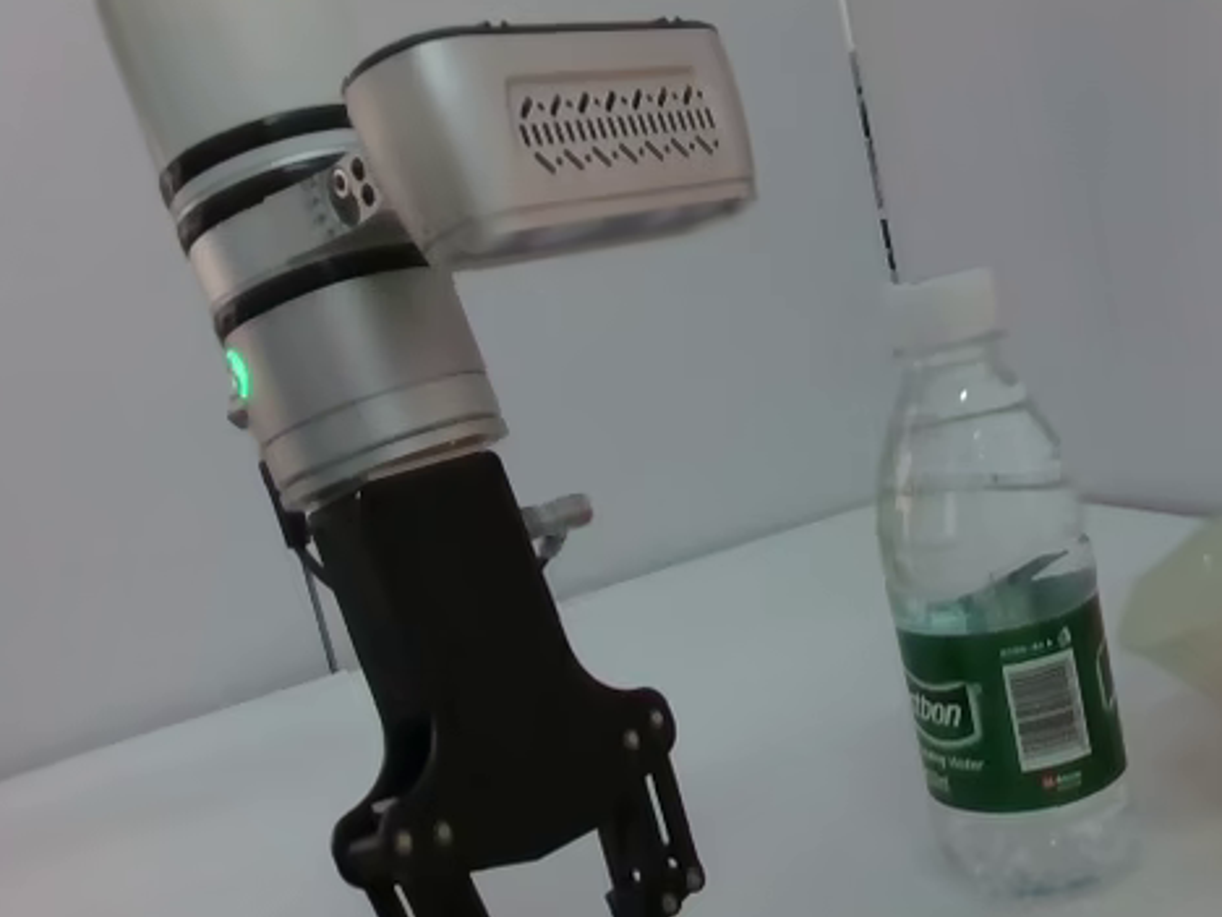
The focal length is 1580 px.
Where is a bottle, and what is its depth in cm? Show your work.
Location: (1006, 623)
Edges: (933, 280), (1051, 888)
Size in pixels = √((1051 − 933)² + (888 − 280)²) = 619 px
Physical size ≈ 17.3 cm
Distance from the camera = focal length × physical size / size in pixels = 1580 × 17.3 / 619 = 44.2 cm
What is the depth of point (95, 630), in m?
0.844
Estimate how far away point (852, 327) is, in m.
1.007
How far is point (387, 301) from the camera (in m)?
0.350
